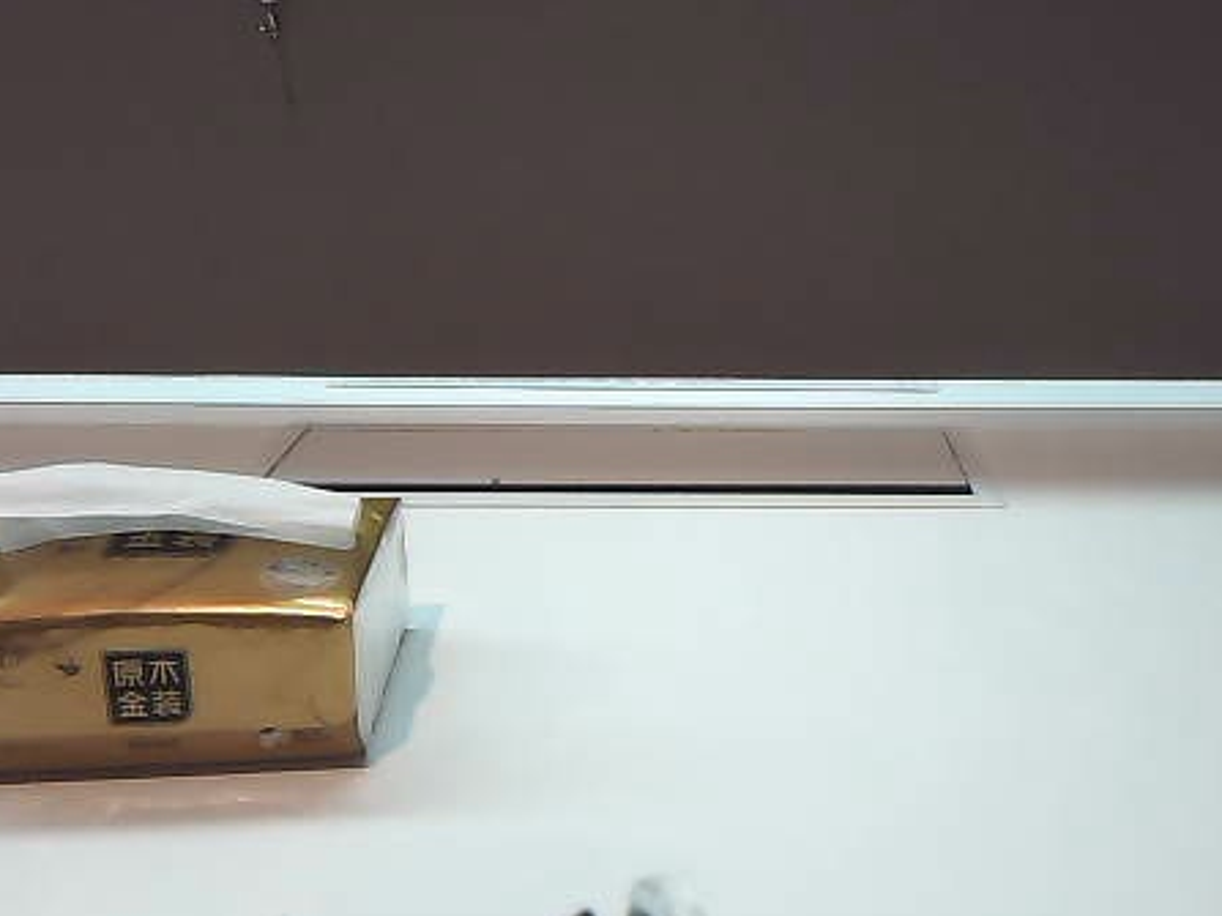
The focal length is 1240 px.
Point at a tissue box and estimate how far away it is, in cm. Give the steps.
Pixel: (138, 652)
Edges: (155, 530), (176, 770)
Apparent size = √((176 - 155)² + (770 - 530)²) = 241 px
True size ≈ 8.1 cm
Depth = focal length × true size / apparent size = 1240 × 8.1 / 241 = 41.7 cm
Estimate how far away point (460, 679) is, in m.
0.481
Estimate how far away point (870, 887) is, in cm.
37.7
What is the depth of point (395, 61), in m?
0.676
